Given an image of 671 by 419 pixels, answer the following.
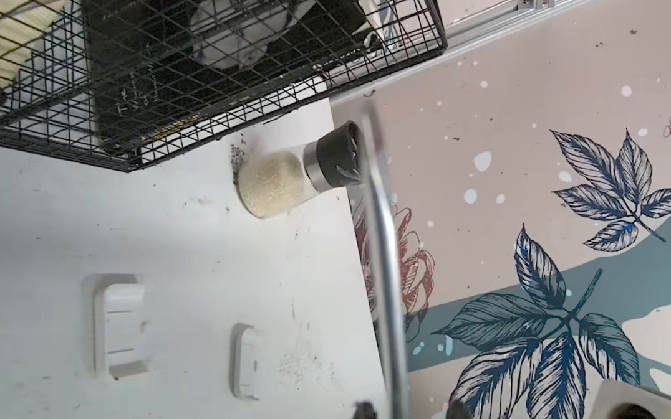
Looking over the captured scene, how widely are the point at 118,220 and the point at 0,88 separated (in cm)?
11.4

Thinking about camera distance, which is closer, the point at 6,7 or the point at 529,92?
the point at 6,7

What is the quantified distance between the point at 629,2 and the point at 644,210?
330 mm

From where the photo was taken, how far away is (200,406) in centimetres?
34.6

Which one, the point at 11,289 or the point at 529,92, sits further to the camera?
the point at 529,92

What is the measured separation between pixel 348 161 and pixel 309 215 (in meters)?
0.19

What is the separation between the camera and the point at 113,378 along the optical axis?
29.5 centimetres

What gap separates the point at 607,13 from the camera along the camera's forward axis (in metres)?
0.62

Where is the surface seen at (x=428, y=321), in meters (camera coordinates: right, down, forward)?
(0.161, 0.176, 0.708)

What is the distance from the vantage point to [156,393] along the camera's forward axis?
31.8 cm

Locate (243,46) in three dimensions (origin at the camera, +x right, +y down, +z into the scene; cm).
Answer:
(-5.7, -10.0, 28.4)

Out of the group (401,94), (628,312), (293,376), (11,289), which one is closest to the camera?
(11,289)

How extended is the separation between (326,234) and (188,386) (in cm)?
30.0

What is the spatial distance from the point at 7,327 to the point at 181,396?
12.1cm

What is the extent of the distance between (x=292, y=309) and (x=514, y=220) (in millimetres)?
389

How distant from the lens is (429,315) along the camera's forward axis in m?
0.71

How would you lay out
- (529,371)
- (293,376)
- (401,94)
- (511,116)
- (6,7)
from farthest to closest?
1. (401,94)
2. (511,116)
3. (529,371)
4. (293,376)
5. (6,7)

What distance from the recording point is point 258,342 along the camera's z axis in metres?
0.42

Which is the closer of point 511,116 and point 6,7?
point 6,7

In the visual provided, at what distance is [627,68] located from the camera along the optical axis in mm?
599

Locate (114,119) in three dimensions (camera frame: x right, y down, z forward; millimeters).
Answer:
(-150, -60, 323)

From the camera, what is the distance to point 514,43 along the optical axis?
2.267 feet

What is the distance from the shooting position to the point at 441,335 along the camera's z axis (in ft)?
2.28
